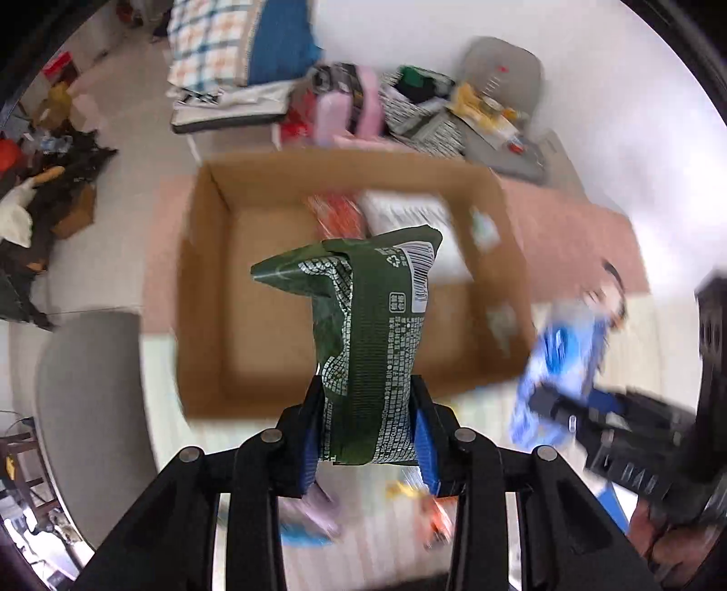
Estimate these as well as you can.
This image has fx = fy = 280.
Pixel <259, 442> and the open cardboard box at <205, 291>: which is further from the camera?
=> the open cardboard box at <205, 291>
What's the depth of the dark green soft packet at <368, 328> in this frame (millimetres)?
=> 92 mm
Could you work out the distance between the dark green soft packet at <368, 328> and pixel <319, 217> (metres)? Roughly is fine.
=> 0.25 m
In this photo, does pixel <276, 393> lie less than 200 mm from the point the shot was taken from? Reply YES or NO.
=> NO
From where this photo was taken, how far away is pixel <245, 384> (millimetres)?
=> 281 mm
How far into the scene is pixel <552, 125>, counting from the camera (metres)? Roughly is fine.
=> 0.77 m
